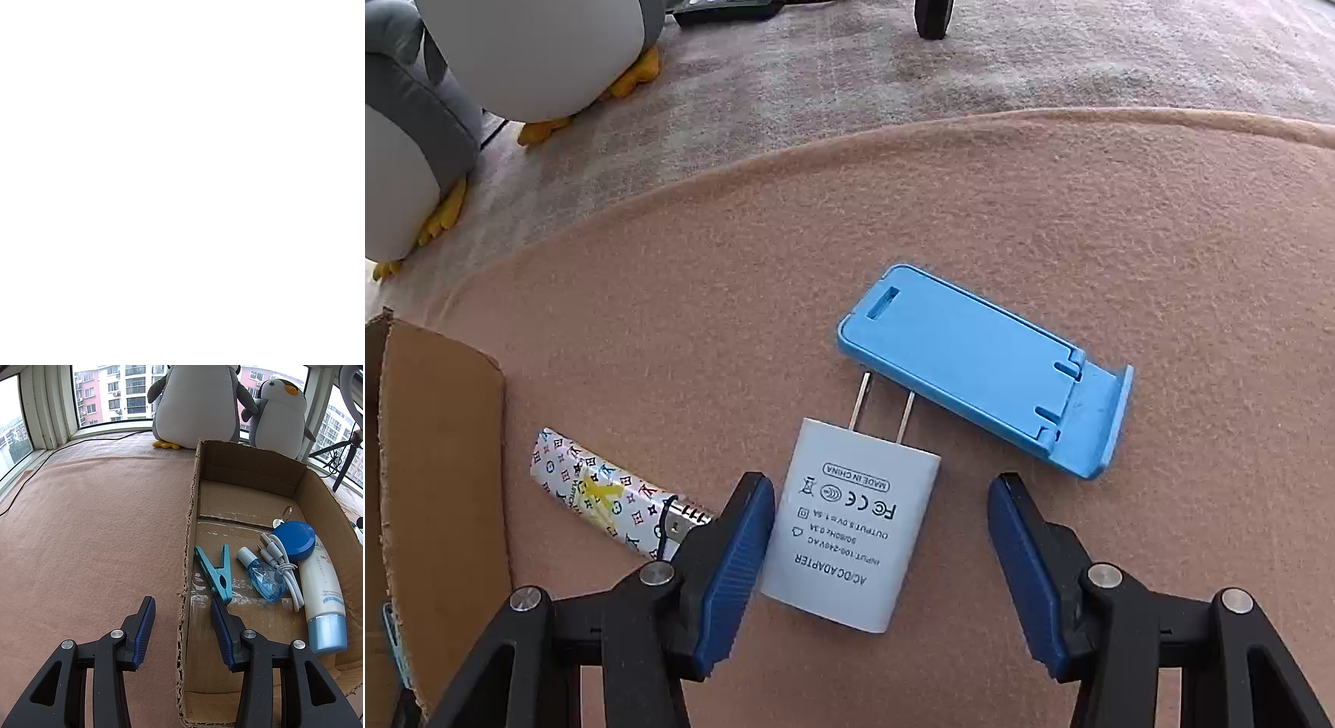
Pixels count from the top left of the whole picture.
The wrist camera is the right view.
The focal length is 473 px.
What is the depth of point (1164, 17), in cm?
16.6
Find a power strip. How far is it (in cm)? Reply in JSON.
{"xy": [728, 2], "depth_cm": 19.6}
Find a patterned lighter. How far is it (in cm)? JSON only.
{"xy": [610, 503], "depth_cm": 12.8}
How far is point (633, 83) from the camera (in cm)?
19.7
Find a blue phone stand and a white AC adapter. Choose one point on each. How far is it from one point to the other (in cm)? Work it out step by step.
Blue phone stand: at (985, 377), depth: about 11.8 cm
White AC adapter: at (851, 526), depth: about 10.7 cm
Difference across the image: about 4.9 cm
Depth difference = 11.8 - 10.7 = 1.1 cm
Distance = sqrt(difference across the image^2 + depth difference^2) = sqrt(4.9^2 + 1.1^2) = 5.0 cm
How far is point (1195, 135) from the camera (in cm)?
14.3
